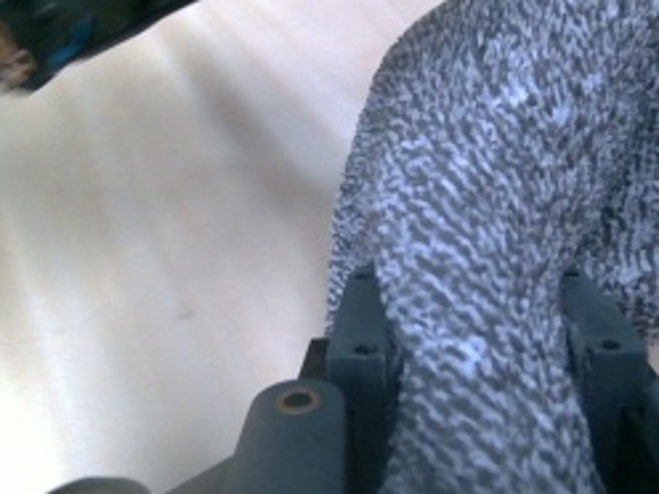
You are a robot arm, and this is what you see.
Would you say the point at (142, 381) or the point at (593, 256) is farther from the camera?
Probably the point at (142, 381).
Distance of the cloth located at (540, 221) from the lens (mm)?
Estimated at 84 millimetres.
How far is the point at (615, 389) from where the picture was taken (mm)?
Its depth is about 69 millimetres.
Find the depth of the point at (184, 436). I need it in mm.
158 millimetres, roughly.
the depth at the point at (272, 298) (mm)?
174 millimetres or so.
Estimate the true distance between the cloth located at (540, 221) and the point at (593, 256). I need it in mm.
Estimated: 25 millimetres.
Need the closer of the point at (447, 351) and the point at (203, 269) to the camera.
The point at (447, 351) is nearer the lens.
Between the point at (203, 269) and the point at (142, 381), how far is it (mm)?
It's about 37 millimetres.
